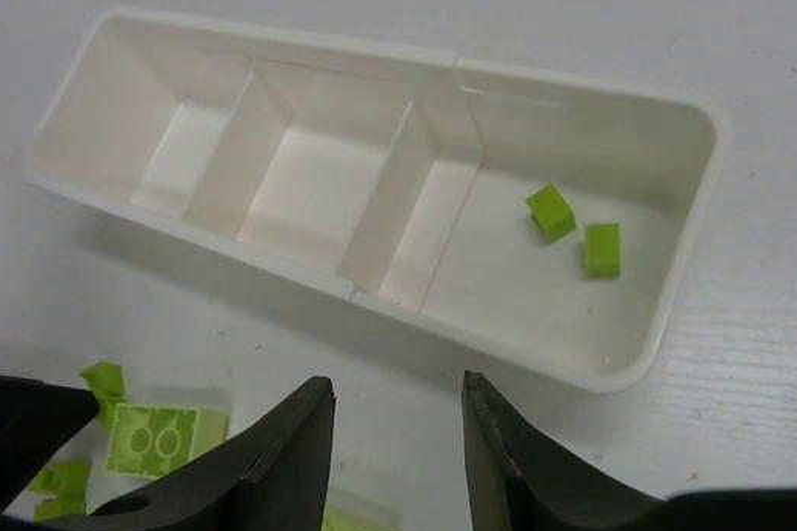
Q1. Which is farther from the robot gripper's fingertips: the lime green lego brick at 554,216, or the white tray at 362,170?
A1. white tray

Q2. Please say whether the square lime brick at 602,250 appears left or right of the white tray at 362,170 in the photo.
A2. right

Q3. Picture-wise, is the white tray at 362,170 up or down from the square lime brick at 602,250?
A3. up

